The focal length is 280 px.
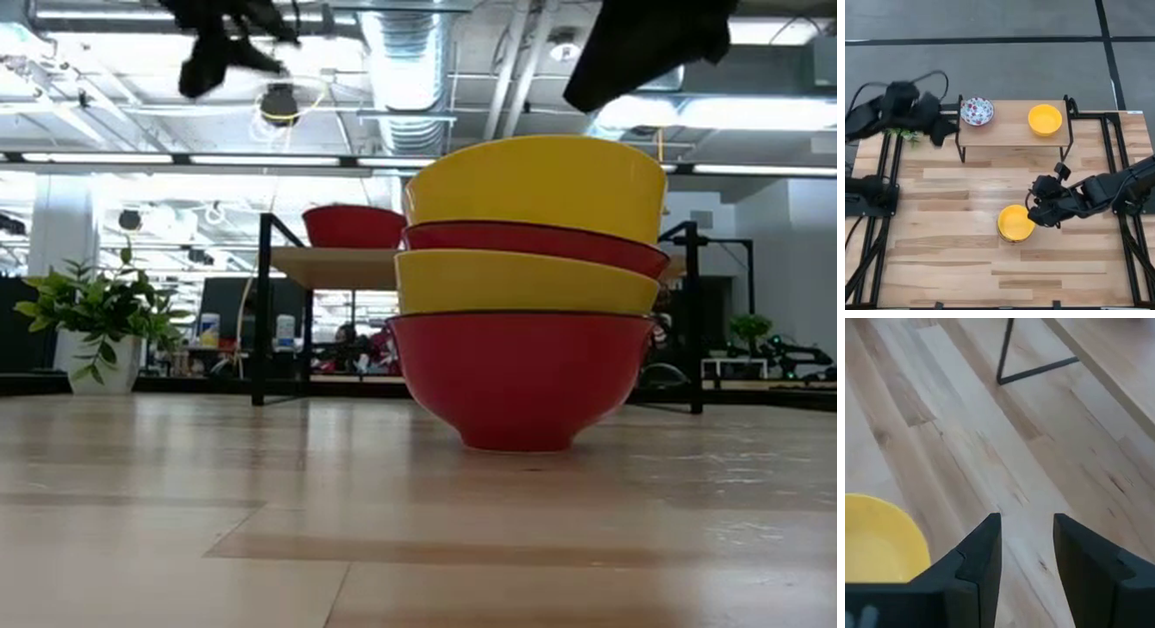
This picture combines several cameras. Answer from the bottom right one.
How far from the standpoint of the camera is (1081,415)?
431mm

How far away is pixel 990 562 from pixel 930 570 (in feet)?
0.05

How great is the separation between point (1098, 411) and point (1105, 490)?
0.461ft

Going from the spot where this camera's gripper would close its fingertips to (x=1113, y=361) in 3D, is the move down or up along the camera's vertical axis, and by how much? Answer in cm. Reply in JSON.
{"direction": "up", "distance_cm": 12.7}

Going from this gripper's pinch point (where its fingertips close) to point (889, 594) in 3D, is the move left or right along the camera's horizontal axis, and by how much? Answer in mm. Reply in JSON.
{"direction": "left", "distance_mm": 25}

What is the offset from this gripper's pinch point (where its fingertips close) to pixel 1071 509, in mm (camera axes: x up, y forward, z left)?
(-27, 240, -79)

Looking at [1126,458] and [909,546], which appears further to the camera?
[1126,458]

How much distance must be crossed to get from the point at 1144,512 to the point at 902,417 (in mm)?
343

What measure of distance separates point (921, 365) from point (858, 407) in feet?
0.38

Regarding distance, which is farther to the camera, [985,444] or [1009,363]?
[1009,363]

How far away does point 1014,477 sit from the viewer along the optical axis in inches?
14.05

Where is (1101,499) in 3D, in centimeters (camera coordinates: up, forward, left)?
(-3.4, 36.4, -13.2)

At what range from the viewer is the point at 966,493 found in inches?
13.22

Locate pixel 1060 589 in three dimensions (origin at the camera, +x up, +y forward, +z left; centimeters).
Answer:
(-12.6, 29.9, -6.5)

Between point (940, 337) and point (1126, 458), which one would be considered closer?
point (1126, 458)

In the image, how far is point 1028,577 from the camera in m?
0.30

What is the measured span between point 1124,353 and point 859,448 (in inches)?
12.36

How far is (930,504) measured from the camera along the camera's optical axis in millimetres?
321

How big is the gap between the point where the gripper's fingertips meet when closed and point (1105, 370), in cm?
20.8

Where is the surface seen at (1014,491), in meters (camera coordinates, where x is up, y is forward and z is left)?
(-0.023, 0.348, -0.018)

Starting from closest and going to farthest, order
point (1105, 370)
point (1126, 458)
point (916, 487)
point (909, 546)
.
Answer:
1. point (909, 546)
2. point (1105, 370)
3. point (916, 487)
4. point (1126, 458)

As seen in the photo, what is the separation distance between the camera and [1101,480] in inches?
14.90

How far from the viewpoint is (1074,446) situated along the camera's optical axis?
398 millimetres

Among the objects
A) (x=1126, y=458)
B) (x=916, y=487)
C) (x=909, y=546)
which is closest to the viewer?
(x=909, y=546)

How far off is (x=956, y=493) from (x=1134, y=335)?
0.861ft

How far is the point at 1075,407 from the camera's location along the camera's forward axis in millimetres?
436

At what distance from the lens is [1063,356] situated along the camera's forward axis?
495mm
